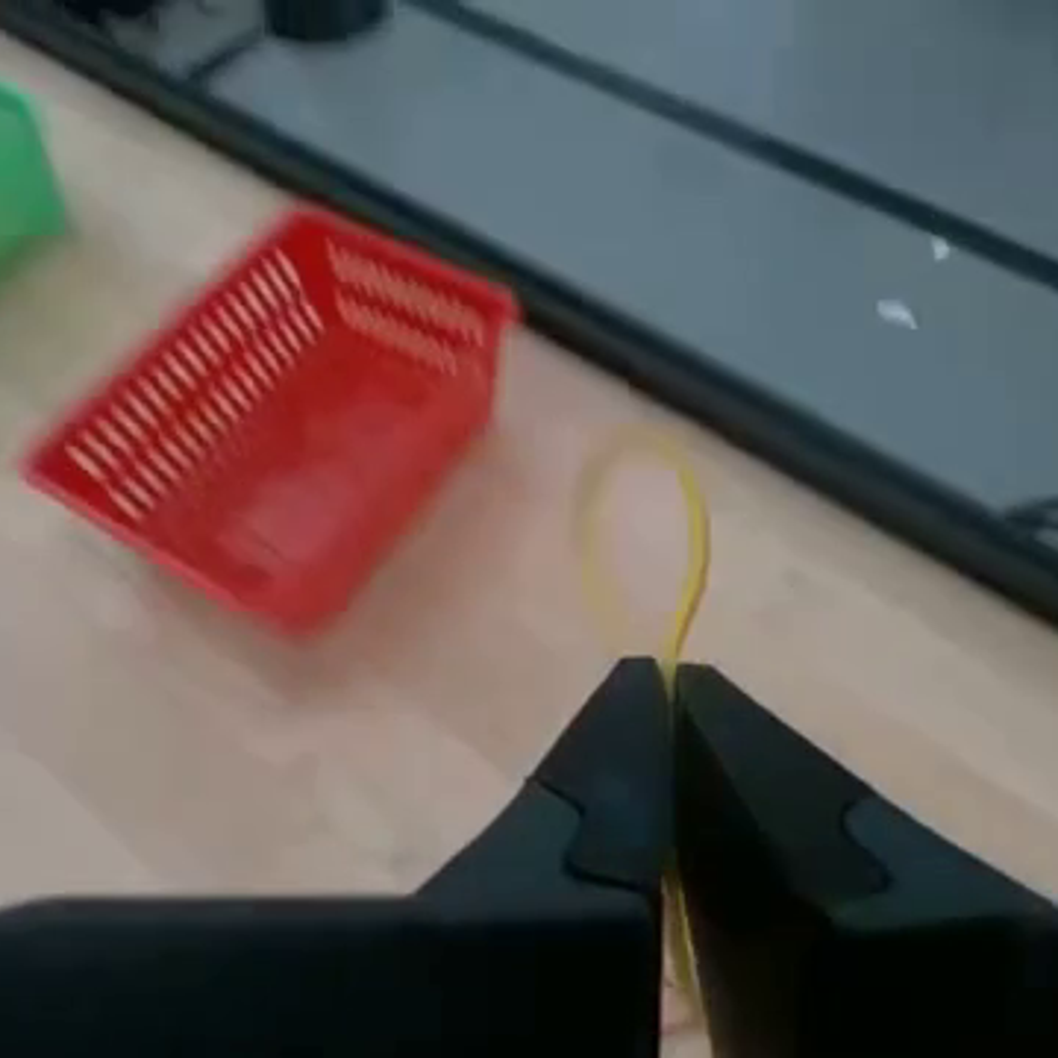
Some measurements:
the red basket near (x=260, y=451), width
Use mm. No need to be exact.
Answer: 153
What depth does the camera see the red basket near (x=260, y=451) at? Use mm. No need to be exact.
Answer: 387
